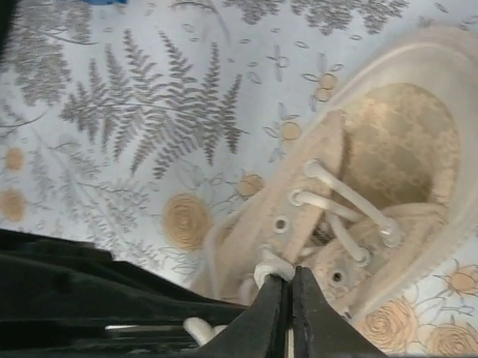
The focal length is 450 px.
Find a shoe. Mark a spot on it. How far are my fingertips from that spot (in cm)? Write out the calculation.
Where the fingertips would meet: at (291, 275), depth ≈ 14.9 cm
Shoe: at (391, 231), depth ≈ 20.0 cm
Forward = object depth - fingertip depth = 20.0 - 14.9 = 5.1 cm
Right of the fingertips ≈ 4.4 cm
Down from the fingertips ≈ -1.3 cm
Distance = sqrt(forward^2 + right^2 + down^2) = sqrt(5.1^2 + 4.4^2 + (-1.3)^2) = 6.9 cm
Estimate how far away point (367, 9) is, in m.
0.249
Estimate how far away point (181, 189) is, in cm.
30.9
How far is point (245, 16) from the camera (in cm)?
27.7
